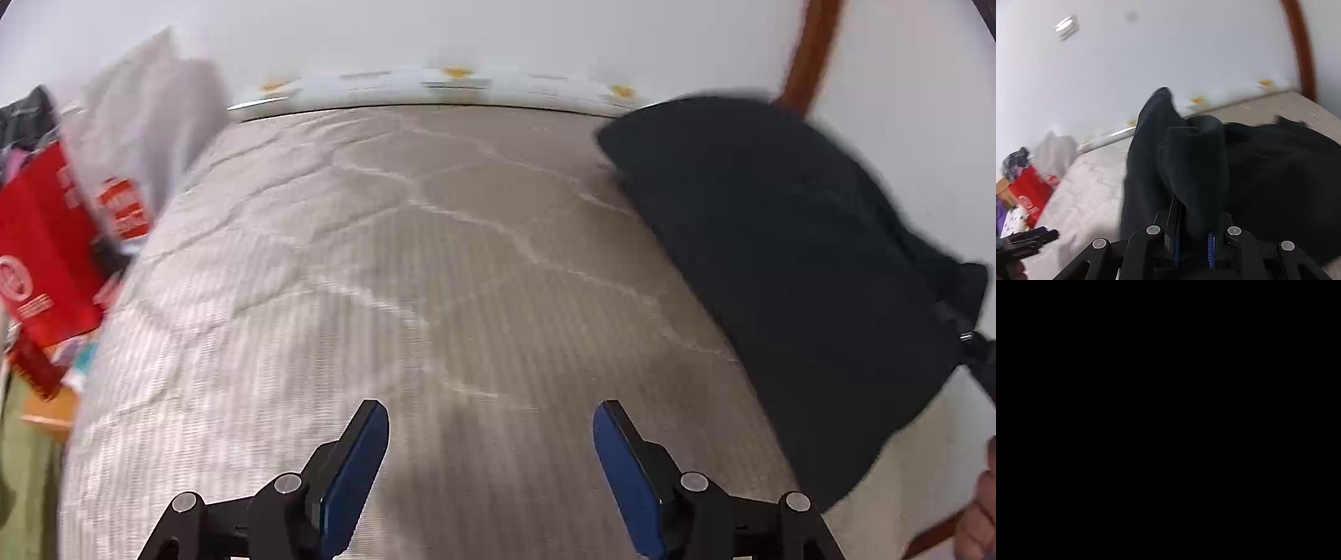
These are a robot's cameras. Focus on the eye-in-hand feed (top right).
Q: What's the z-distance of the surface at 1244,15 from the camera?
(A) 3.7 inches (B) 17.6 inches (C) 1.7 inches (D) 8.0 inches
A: B
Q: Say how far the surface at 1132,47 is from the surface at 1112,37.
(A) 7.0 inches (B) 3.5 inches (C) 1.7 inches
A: B
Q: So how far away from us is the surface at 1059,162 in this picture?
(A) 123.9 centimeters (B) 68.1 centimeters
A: B
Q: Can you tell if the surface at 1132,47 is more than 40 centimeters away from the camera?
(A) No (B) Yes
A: B
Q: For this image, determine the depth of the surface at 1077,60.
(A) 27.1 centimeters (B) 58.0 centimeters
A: B
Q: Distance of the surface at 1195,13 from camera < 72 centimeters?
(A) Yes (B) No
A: A
